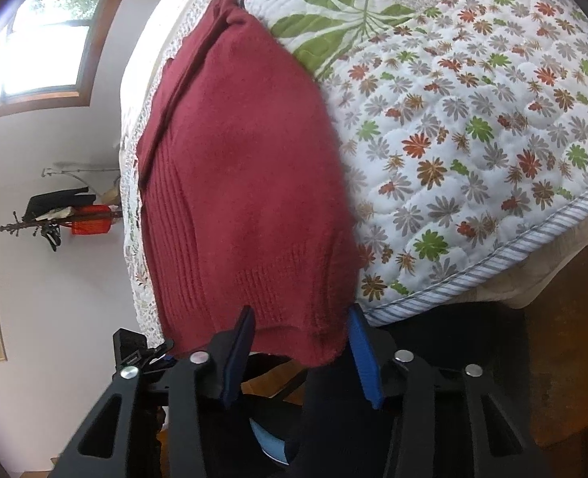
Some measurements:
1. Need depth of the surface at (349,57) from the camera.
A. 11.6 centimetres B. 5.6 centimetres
A. 11.6 centimetres
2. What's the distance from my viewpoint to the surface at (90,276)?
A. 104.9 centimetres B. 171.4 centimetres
B. 171.4 centimetres
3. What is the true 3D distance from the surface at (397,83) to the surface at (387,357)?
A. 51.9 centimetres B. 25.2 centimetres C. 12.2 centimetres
C. 12.2 centimetres
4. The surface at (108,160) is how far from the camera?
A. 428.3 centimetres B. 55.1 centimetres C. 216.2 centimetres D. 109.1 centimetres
C. 216.2 centimetres
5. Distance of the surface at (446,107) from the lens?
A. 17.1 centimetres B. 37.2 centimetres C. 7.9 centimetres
C. 7.9 centimetres
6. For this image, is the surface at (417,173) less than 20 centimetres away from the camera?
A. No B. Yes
B. Yes
